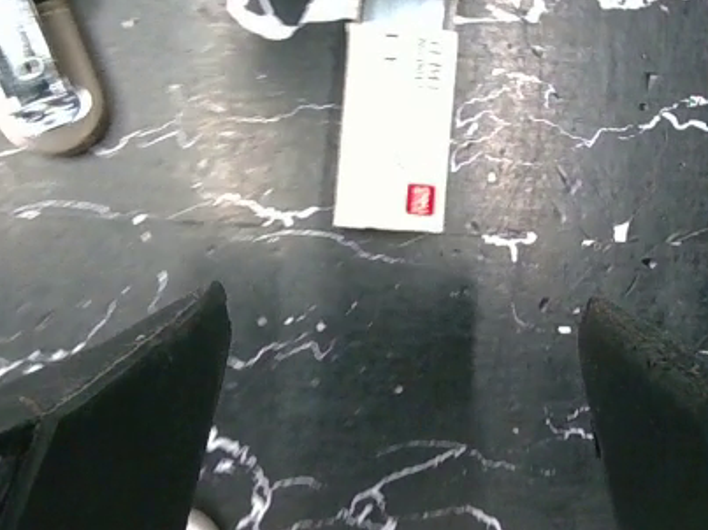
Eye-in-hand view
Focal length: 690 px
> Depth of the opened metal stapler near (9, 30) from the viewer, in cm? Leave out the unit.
17.6
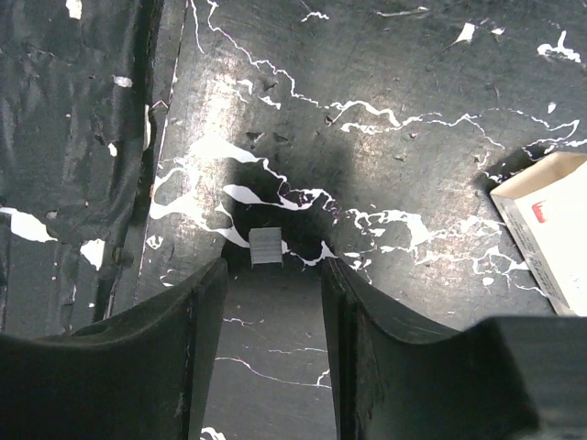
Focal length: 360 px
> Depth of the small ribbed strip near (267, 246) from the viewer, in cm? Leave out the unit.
15.0
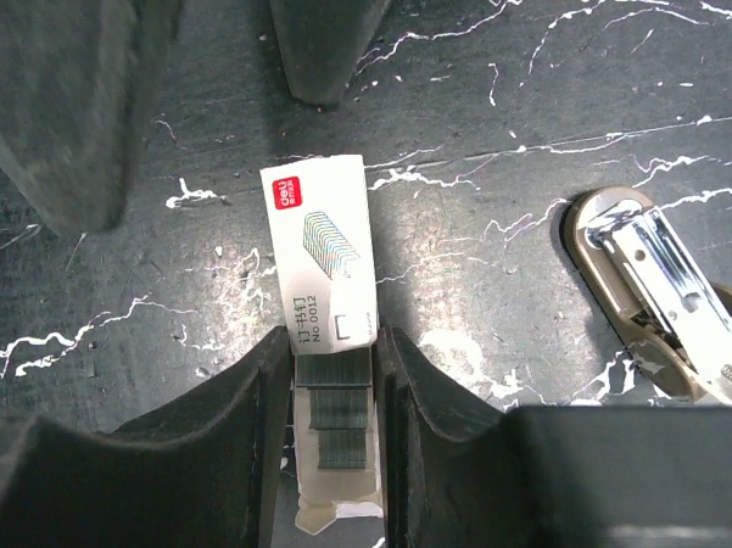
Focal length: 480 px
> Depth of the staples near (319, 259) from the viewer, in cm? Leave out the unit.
13.3
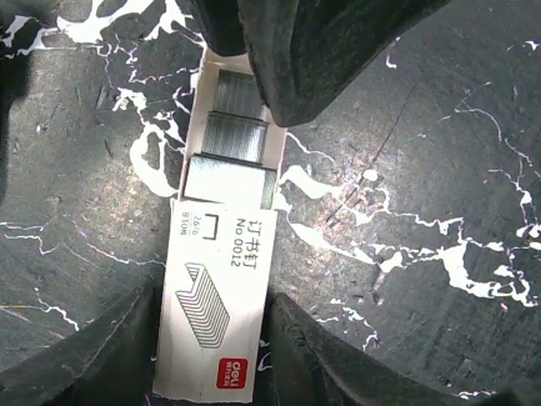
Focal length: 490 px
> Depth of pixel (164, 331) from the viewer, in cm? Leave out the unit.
12.8
